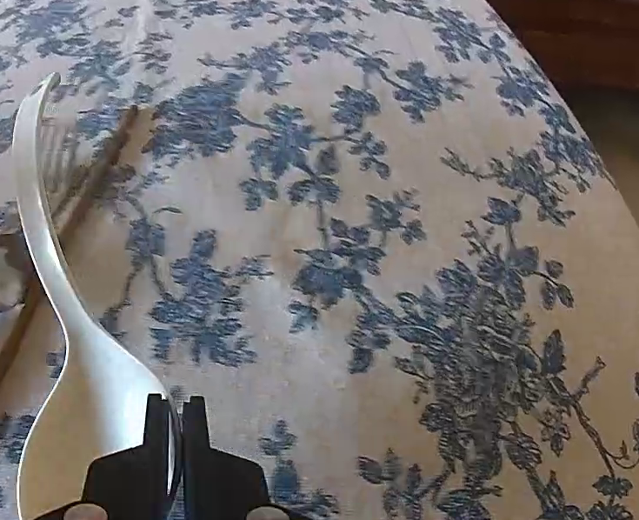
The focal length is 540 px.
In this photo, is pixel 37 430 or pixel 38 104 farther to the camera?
pixel 38 104

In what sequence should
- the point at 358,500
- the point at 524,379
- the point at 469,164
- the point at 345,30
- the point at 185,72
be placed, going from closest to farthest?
the point at 358,500 < the point at 524,379 < the point at 469,164 < the point at 185,72 < the point at 345,30

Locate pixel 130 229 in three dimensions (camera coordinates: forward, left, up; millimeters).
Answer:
(214, 78, 13)

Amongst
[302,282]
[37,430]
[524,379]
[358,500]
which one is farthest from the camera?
[302,282]

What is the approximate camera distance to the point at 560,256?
0.21 metres

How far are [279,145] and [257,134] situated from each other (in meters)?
0.01

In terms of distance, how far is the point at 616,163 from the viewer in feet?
3.27

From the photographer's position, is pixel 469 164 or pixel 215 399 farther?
pixel 469 164

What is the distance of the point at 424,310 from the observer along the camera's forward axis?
19.0 centimetres

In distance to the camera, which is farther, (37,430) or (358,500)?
(358,500)

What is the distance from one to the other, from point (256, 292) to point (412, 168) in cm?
9.3

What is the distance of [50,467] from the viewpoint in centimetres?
12.4

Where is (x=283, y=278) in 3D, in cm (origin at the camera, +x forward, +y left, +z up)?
(19.8, 1.3, -0.7)

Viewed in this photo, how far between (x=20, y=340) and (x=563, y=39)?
34.71 inches

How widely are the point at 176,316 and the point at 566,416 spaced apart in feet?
0.47

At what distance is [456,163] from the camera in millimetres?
238

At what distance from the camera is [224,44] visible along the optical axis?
30.6 centimetres

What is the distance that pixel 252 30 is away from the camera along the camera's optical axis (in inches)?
12.38

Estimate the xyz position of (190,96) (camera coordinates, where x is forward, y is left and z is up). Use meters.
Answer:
(0.272, 0.066, 0.088)

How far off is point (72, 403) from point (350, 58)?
237mm

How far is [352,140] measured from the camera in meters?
0.25

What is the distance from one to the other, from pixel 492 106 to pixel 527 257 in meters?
0.10

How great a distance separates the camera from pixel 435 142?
246mm
